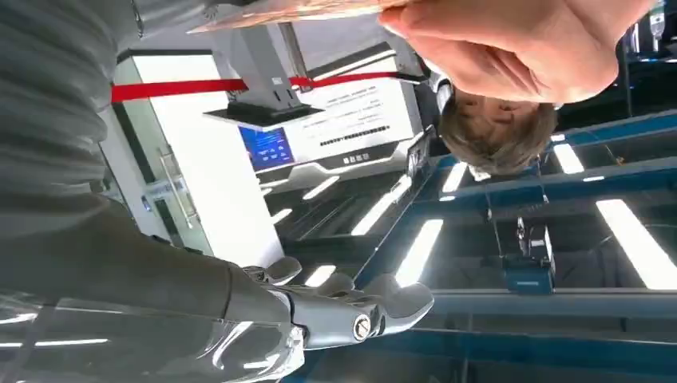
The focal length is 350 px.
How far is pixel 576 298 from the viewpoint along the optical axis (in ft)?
6.255

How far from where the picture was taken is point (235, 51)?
1.374 m

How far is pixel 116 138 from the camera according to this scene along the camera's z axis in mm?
3284

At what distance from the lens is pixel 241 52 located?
1366 mm

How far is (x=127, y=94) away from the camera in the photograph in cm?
103.2

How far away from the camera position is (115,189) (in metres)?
3.434

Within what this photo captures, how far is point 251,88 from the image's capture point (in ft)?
4.600
